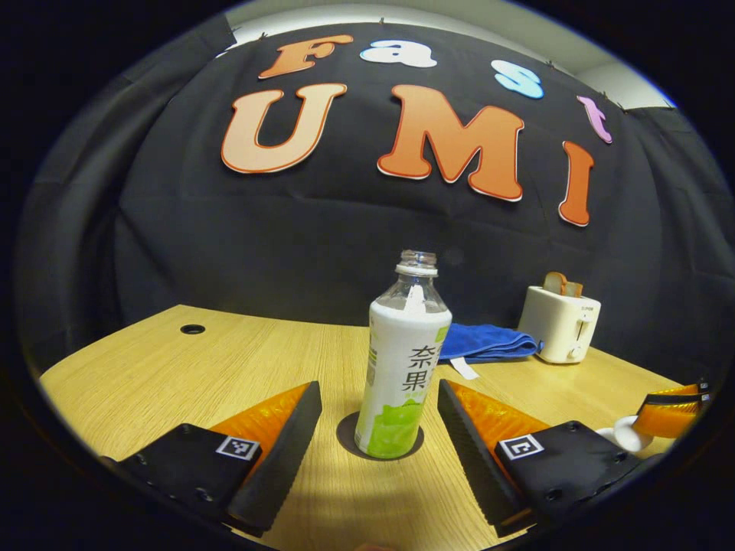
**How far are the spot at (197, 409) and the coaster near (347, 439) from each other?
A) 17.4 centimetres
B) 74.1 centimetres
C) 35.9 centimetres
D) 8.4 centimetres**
A

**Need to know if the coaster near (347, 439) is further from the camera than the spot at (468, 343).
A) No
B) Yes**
A

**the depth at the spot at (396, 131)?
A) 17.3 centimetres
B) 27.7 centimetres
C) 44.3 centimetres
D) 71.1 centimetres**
C

